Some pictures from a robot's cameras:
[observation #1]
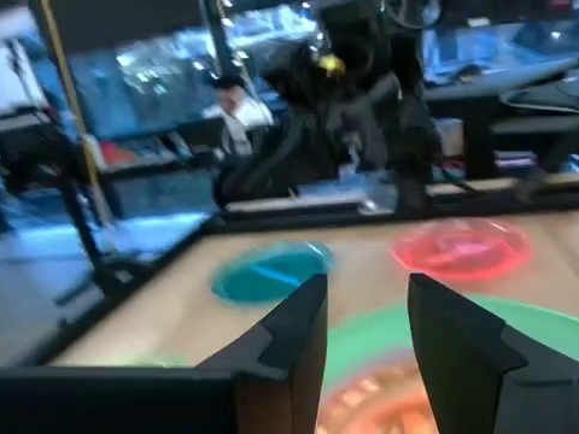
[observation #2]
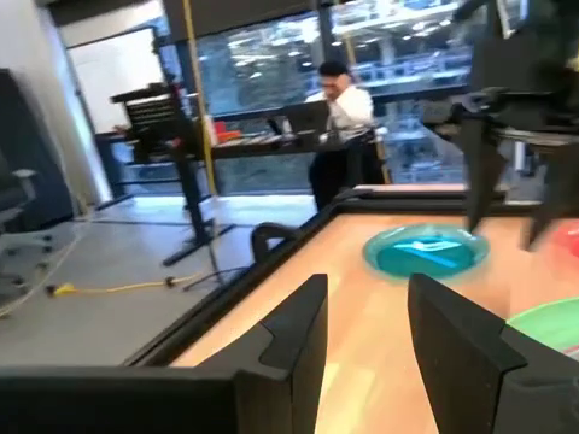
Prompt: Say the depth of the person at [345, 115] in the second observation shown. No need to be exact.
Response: 2.2 m

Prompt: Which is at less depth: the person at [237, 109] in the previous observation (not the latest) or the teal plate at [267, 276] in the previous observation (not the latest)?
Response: The teal plate

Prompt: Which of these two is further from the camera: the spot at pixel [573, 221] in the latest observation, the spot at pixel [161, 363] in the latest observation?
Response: The spot at pixel [573, 221] in the latest observation

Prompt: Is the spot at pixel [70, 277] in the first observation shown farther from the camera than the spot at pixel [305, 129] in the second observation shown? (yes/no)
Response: Yes

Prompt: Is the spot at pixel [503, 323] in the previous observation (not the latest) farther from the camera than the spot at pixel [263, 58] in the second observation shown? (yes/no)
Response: No

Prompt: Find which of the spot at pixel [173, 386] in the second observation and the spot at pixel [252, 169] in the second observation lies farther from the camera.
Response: The spot at pixel [252, 169] in the second observation

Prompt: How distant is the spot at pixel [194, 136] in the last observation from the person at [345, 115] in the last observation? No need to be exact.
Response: 0.9 m

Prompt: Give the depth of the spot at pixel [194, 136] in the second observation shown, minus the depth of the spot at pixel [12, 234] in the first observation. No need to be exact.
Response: -2.0 m

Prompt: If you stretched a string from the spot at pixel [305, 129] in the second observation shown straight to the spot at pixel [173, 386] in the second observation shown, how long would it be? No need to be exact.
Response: 2.2 m

